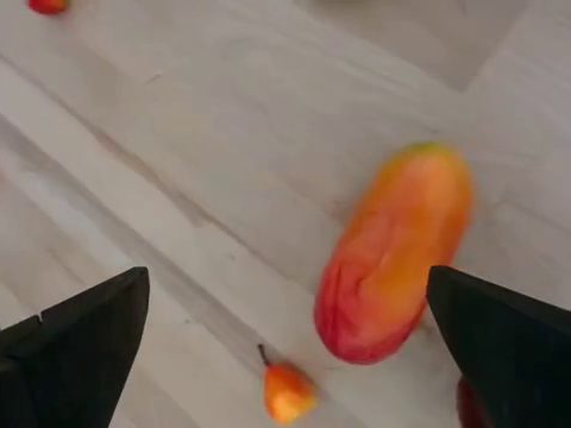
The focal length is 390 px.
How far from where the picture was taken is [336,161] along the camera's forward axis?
23.0 centimetres

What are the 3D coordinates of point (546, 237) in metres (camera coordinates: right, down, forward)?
(0.128, 0.011, 0.200)

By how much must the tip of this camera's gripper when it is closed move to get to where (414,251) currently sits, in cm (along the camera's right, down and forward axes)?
(5.4, -0.3, 6.1)

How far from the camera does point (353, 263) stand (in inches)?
7.06

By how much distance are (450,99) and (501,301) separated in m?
0.152

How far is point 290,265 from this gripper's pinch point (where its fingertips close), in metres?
0.136

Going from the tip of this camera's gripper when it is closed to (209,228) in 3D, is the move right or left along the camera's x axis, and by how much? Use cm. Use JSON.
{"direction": "left", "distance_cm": 5.3}

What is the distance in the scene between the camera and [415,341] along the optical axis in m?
0.225

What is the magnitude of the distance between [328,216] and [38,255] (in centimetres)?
25.9

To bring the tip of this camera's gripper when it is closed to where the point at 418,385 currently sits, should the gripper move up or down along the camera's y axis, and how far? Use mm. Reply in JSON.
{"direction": "down", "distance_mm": 79}

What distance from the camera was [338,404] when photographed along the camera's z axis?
244 mm

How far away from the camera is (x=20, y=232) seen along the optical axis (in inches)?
12.73

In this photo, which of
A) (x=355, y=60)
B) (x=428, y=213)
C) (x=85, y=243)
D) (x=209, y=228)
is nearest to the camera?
(x=428, y=213)

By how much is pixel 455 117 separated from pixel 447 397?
154mm

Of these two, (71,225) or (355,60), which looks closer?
(355,60)

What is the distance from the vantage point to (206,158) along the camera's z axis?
25.7 cm

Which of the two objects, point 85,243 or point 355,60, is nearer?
point 355,60

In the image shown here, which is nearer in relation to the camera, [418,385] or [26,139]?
[418,385]

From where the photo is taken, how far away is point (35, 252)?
1.048ft

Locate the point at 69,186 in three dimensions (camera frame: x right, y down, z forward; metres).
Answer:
(-0.176, -0.023, 0.299)

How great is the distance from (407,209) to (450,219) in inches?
0.68

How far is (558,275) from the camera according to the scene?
0.201 metres

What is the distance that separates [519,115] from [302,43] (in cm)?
12.1

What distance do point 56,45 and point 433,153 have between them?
0.962ft

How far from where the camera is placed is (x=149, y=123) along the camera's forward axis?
269 millimetres

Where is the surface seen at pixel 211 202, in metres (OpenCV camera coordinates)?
(-0.051, -0.008, 0.259)

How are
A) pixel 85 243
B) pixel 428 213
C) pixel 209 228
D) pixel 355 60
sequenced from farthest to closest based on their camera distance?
1. pixel 85 243
2. pixel 209 228
3. pixel 355 60
4. pixel 428 213
